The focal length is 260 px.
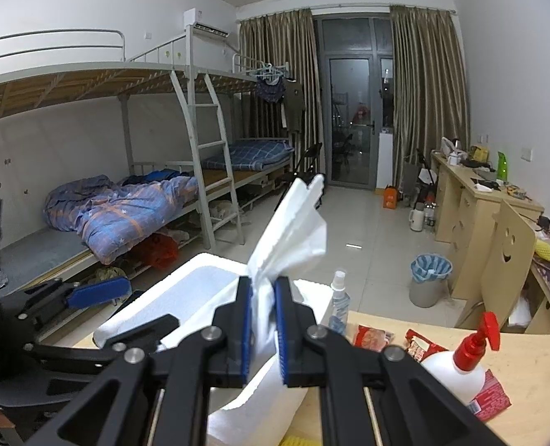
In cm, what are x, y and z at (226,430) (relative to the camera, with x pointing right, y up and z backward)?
(-2.8, -13.0, -11.7)

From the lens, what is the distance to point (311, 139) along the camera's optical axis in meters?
3.504

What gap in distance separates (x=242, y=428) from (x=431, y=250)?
2341 mm

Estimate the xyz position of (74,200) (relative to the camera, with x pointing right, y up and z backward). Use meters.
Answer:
(-1.505, 0.167, -1.470)

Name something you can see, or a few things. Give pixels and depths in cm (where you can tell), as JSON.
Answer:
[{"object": "white tissue", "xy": [291, 222], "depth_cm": 12.4}, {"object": "box", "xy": [180, 288], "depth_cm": 26.7}, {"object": "red pump", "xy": [465, 362]}, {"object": "clear spray bottle", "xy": [338, 304]}, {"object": "table", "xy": [531, 359]}]

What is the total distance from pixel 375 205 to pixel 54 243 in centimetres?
330.1

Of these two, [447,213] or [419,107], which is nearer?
[447,213]

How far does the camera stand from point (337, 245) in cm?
215.4

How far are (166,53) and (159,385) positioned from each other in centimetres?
326.1

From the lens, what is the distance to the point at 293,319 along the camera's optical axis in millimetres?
88

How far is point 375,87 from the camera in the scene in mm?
2980

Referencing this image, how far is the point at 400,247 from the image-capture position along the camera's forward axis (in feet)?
6.810

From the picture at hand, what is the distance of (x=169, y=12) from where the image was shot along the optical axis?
209.7cm

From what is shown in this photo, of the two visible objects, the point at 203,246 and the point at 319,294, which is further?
the point at 203,246

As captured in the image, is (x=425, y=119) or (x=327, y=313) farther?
(x=425, y=119)

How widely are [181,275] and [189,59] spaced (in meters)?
1.857

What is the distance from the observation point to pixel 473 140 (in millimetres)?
2310

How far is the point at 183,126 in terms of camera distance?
283.5cm
